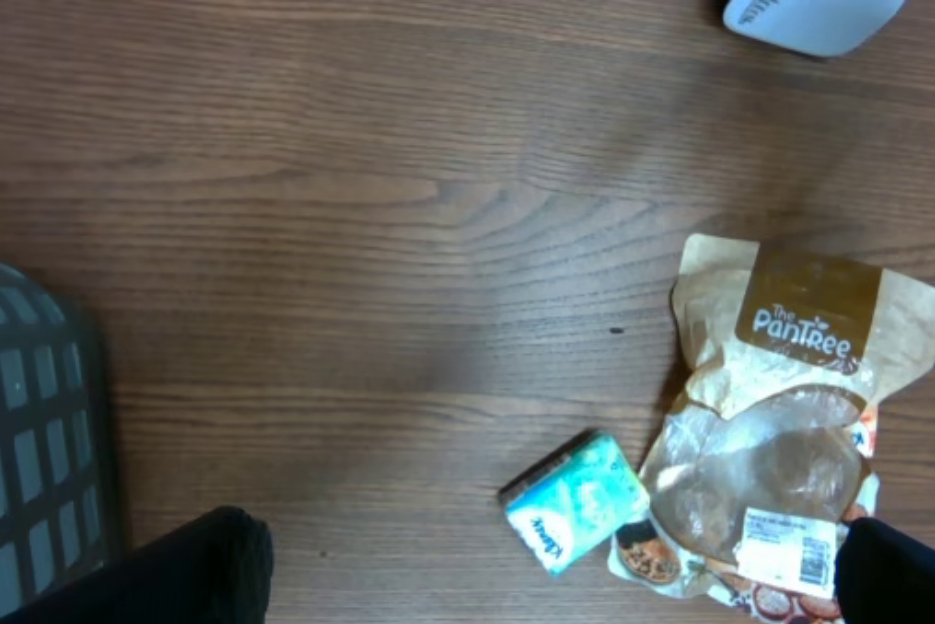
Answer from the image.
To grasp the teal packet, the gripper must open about 7.4 cm.
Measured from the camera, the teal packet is 34.2 cm away.
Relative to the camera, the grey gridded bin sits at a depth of 23.1 cm.
